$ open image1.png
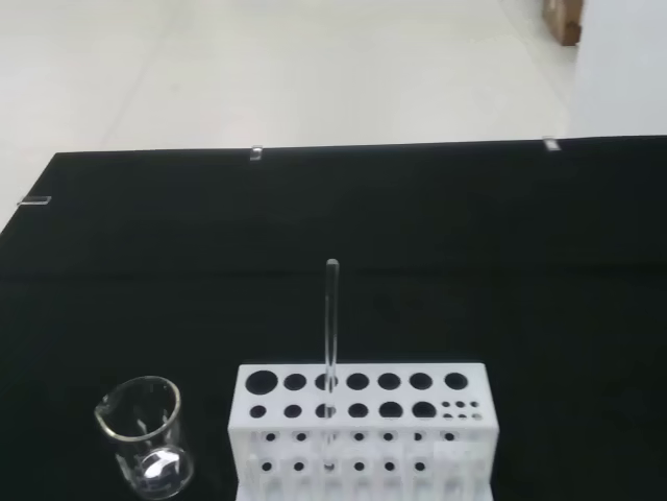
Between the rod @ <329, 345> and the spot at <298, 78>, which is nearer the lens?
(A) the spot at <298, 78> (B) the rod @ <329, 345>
B
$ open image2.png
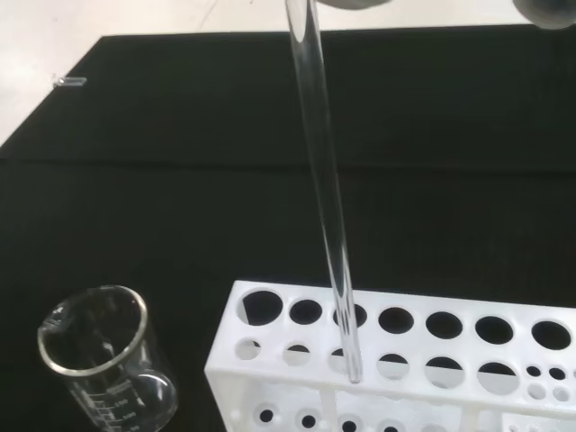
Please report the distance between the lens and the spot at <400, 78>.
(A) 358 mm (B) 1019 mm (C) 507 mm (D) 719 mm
D
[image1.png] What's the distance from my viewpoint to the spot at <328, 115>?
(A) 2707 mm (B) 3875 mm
A
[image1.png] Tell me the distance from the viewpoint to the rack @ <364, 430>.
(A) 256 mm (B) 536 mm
B
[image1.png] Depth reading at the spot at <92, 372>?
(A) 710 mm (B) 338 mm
A
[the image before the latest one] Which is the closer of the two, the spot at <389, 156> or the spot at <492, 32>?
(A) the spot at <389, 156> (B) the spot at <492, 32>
A
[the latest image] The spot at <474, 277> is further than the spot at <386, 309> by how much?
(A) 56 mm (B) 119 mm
B
